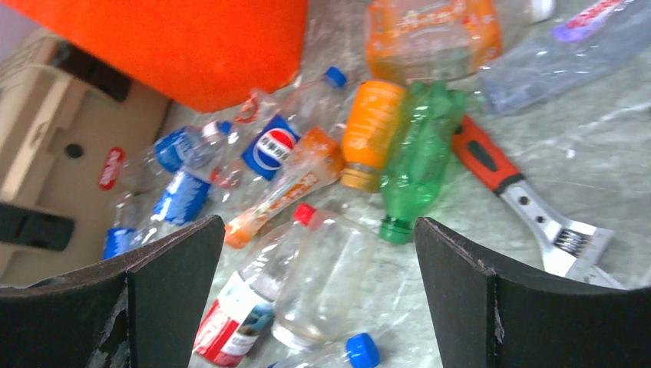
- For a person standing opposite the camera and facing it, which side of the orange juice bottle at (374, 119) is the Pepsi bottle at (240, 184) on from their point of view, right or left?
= right
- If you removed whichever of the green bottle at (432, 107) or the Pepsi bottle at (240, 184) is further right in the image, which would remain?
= the Pepsi bottle
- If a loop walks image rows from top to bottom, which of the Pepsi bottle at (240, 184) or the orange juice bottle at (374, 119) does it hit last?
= the Pepsi bottle
